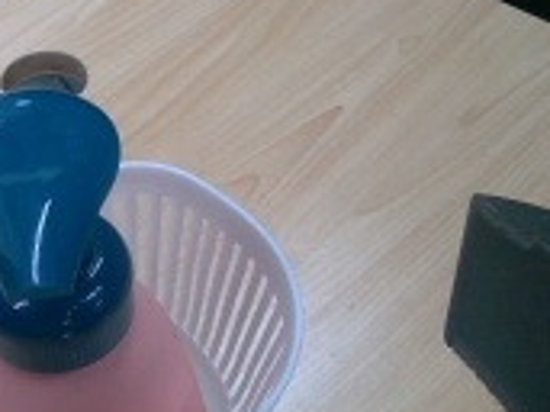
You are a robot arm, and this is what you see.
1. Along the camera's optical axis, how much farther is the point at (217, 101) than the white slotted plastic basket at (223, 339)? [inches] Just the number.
5.6
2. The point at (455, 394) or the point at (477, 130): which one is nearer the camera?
point at (455, 394)
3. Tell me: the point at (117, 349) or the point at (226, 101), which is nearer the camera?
point at (117, 349)
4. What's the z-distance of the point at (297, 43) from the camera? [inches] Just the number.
16.8
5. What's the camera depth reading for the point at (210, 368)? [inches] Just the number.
10.0
